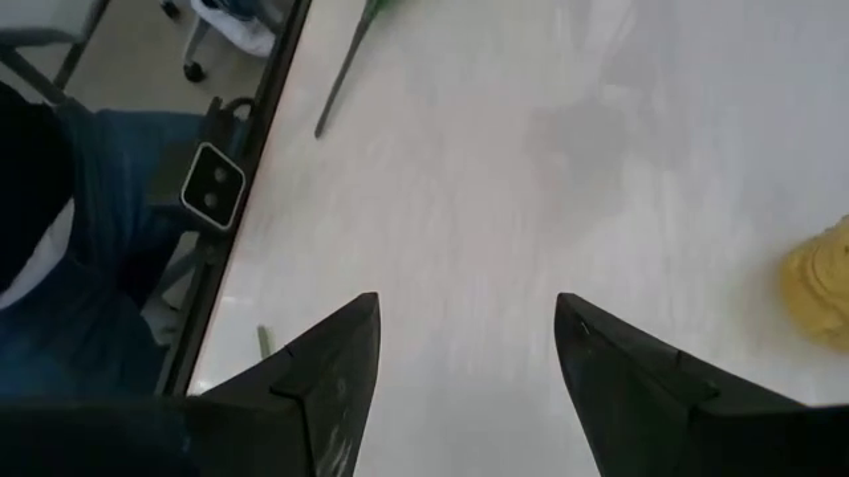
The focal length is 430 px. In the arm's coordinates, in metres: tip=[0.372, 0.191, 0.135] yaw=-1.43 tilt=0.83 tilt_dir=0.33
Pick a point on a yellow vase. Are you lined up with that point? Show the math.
Yellow vase: pixel (815, 266)
Spot straight below the gripper: (496, 381)
Offset right in the image: about 0.148 m
Offset up in the image: about 0.044 m
Image right, in the arm's axes = (cos(yaw), sin(yaw)) = (cos(-1.43), sin(-1.43)) = (0.140, -0.990)
Image up, in the arm's axes = (-sin(yaw), cos(yaw)) = (0.990, 0.140)
Move = offset right * image right + offset up * image up = 0.148 * (0.140, -0.990) + 0.044 * (0.990, 0.140) = (0.064, -0.140) m
Goal = tip + move = (0.372, 0.191) + (0.064, -0.140) = (0.436, 0.051) m
Distance to move = sqrt(0.064^2 + (-0.140)^2) = 0.154 m
Lined up (within 0.02 m)? 0.154 >= 0.02, so no
